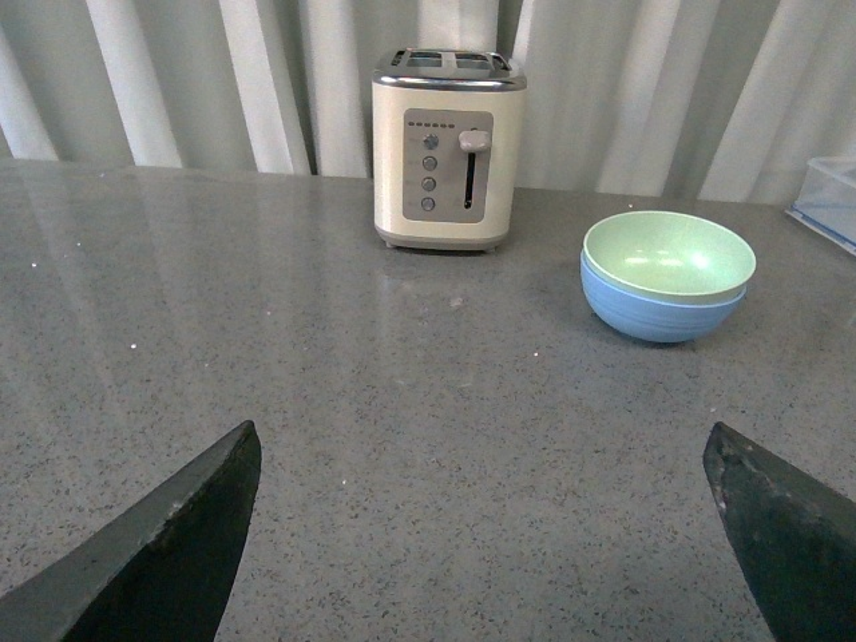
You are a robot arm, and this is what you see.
How deep is the cream toaster relative to the fingertips, in the gripper's pointing direction (meters)?
Depth-wise, along the approach, the cream toaster lies in front of the fingers by 0.448 metres.

